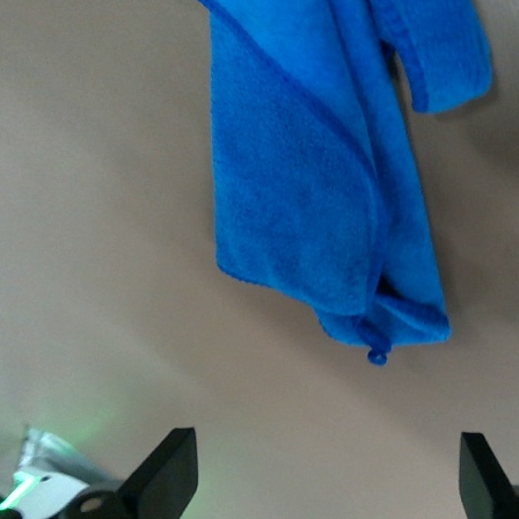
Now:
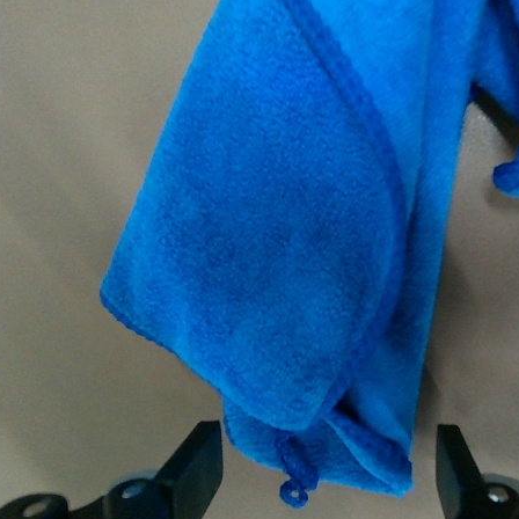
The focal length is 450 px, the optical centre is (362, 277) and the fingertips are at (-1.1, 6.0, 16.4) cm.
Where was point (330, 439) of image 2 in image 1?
[389, 315]
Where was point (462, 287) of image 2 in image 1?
[440, 182]
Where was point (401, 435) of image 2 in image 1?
[432, 298]
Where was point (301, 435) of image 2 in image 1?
[369, 318]
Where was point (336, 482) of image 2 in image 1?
[403, 343]
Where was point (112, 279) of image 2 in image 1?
[220, 253]
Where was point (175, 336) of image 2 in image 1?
[267, 276]
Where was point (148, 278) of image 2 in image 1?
[238, 245]
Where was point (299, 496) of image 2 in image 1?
[382, 358]
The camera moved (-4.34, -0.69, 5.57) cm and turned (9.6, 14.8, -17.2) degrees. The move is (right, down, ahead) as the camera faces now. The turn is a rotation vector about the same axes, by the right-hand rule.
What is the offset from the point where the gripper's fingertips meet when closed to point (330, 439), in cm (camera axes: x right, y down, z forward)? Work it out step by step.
In image 1: (389, 315)
Lens distortion: small
With the camera's turn undone = (389, 315) rotated by (-9.6, -14.8, 17.2) degrees = (247, 382)
Disparity in x = 247 - 330 = -83 px
Pixels from centre = 247 - 362 = -115 px
Depth = (focal length * move right - pixels from centre * move ahead) / disparity = (450 * (-4.34) - (-115) * 5.57) / (-83) = (-1953 - (-640.55)) / (-83) = -1312.45 / (-83) = 15.8 cm
Right of the camera = (x - centre x) * depth / focal length = (330 - 362) * 15.8 / 450 = -1.1 cm
Down from the camera = (y - centre y) * depth / focal length = (439 - 277) * 15.8 / 450 = 5.7 cm
Offset = (right, down, depth) - fingertips = (-1.1, 5.7, 15.8) - (-1.1, 6.0, 16.4) = (0.0, -0.3, -0.6) cm
Would the fingertips close on that exact spot? yes
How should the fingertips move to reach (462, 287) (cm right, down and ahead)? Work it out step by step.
In image 1: (440, 182)
Lens distortion: small
With the camera's turn undone = (440, 182) rotated by (-9.6, -14.8, 17.2) degrees = (337, 268)
Disparity in x = 337 - 462 = -125 px
Pixels from centre = 337 - 362 = -25 px
Depth = (focal length * move right - pixels from centre * move ahead) / disparity = (450 * (-4.34) - (-25) * 5.57) / (-125) = (-1953 - (-139.25)) / (-125) = -1813.75 / (-125) = 14.5 cm
Right of the camera = (x - centre x) * depth / focal length = (462 - 362) * 14.5 / 450 = 3.2 cm
Down from the camera = (y - centre y) * depth / focal length = (287 - 277) * 14.5 / 450 = 0.3 cm
Offset = (right, down, depth) - fingertips = (3.2, 0.3, 14.5) - (-1.1, 6.0, 16.4) = (4.3, -5.7, -1.9) cm
Would the fingertips close on that exact spot? no
